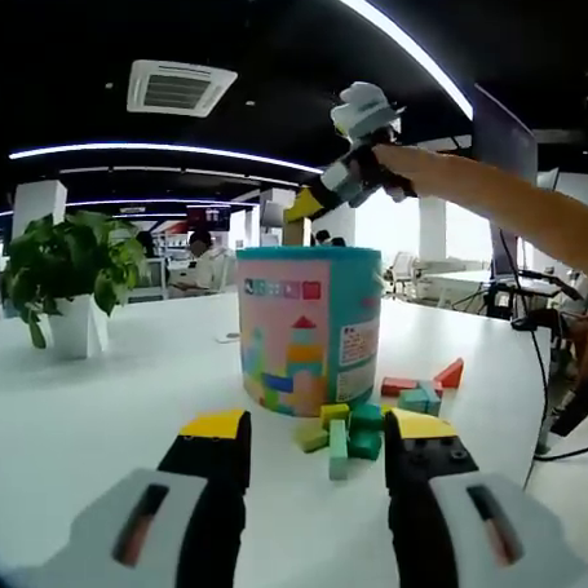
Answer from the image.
For the white pot near [79, 330] to reach the location of the pastel toy bucket near [309, 300], what distances along the camera's left/right, up/down and forward/back are needed?
right by 45.5 cm, up by 6.4 cm, back by 10.3 cm
Is the gripper opening of 20 cm wide enough to fit around the pastel toy bucket near [309, 300]? Return a boolean.
true
the move from the potted plant near [84, 277] to the white pot near [79, 330] in camera left/right, up/down, forward/back?
left by 5.1 cm, down by 10.1 cm, forward by 2.7 cm
